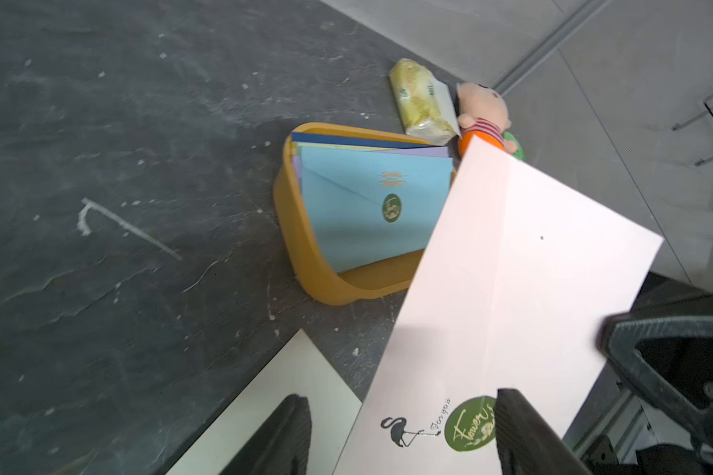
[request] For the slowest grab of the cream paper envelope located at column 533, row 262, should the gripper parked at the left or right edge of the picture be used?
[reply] Left
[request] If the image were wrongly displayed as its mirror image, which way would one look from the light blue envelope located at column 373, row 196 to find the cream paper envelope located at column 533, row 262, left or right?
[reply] Left
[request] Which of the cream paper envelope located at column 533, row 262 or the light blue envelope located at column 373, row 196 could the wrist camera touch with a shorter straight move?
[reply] The cream paper envelope
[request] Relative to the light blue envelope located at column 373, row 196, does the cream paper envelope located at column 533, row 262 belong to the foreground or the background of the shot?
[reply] The foreground
